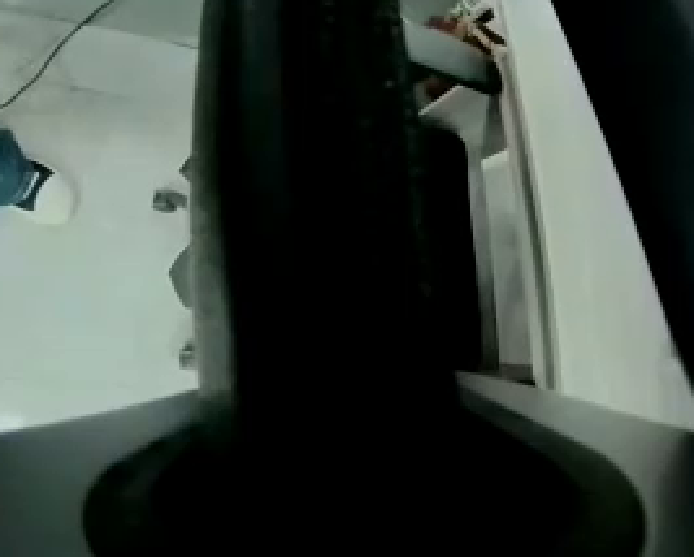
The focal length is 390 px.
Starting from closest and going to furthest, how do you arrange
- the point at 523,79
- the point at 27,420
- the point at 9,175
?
the point at 523,79, the point at 9,175, the point at 27,420

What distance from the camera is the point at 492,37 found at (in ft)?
2.717

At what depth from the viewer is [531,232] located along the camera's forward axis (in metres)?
0.601

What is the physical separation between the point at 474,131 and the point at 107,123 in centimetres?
100.2

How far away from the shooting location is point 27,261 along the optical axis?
32.55 inches

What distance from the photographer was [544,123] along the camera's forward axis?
572mm

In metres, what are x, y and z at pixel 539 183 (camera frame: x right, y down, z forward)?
(0.306, -0.140, 0.568)

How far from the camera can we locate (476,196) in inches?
41.62

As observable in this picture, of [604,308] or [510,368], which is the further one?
[510,368]

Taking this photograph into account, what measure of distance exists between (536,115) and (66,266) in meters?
1.087

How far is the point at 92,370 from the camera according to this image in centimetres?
89.1

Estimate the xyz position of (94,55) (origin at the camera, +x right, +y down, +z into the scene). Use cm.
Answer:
(-62.3, -50.3, 75.4)

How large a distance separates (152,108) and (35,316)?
2.053ft

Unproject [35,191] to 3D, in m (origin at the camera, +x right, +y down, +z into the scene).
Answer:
(-0.754, -0.171, 0.793)

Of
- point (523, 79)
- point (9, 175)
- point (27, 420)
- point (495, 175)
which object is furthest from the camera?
point (495, 175)

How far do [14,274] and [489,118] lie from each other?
4.075 feet

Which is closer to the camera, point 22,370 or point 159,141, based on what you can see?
point 22,370

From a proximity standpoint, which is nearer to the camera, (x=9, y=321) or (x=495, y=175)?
(x=9, y=321)

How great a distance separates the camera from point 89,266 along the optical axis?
0.896 metres

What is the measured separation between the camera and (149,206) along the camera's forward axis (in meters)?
0.966

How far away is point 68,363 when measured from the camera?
86.6 centimetres

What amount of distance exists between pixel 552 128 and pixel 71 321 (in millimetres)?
1119

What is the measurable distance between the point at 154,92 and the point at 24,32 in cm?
36.3
